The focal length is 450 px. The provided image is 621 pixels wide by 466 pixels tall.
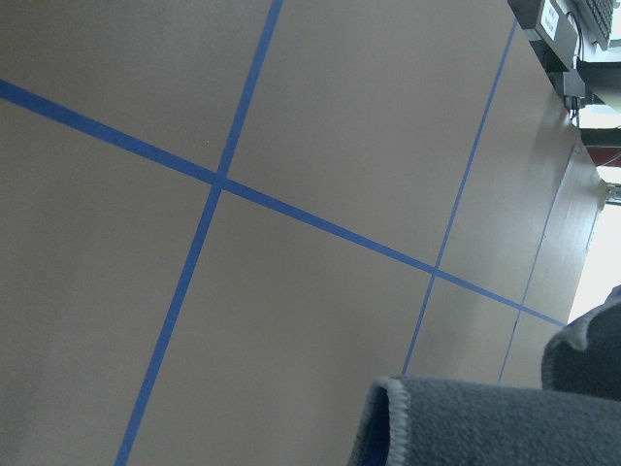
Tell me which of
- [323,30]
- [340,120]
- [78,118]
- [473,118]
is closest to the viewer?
[78,118]

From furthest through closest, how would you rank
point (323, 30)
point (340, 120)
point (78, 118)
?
point (340, 120) > point (323, 30) > point (78, 118)

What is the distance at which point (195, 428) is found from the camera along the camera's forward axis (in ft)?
1.38

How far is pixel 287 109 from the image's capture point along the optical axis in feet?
1.42

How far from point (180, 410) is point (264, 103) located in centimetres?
28.6

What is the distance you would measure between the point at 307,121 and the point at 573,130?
99.3 centimetres

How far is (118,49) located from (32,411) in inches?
10.09

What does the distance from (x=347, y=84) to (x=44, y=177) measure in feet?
1.04

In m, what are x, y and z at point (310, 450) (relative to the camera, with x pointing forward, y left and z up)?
(0.561, 0.001, -0.267)

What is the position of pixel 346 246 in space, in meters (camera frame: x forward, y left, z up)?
(0.541, -0.043, -0.013)

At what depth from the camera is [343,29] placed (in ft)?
1.53

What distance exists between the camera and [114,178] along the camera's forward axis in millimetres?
323

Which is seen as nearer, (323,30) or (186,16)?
(186,16)

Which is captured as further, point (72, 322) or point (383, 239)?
point (383, 239)

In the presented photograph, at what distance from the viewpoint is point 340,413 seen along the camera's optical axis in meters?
0.60

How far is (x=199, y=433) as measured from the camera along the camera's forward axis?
423 mm

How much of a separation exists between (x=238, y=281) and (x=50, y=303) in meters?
0.16

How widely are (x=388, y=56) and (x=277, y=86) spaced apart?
0.600 feet

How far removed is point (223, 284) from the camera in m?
0.41

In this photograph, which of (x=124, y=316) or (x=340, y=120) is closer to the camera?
(x=124, y=316)

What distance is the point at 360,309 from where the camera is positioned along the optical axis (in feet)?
1.92

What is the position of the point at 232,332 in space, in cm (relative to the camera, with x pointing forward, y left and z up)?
(43.1, 7.5, -9.3)

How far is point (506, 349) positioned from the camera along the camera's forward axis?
1.08 metres
